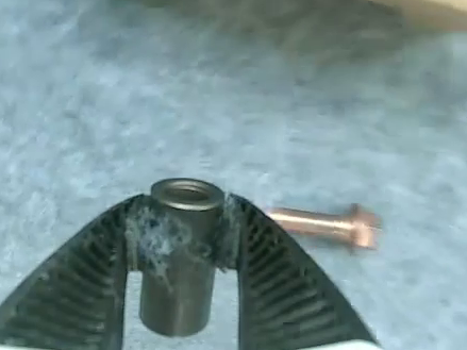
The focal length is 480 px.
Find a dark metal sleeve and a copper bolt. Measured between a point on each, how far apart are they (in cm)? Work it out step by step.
Dark metal sleeve: pixel (179, 271), depth ≈ 10.8 cm
Copper bolt: pixel (322, 226), depth ≈ 19.7 cm
Gap in the image plane ≈ 5.4 cm
Depth gap = 19.7 − 10.8 = 8.9 cm
Straight-line distance = √(gap in the image plane² + depth gap²) = √(5.4² + 8.9²) = 10.4 cm
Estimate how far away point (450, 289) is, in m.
0.203
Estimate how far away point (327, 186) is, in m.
0.200
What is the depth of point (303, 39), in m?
0.189
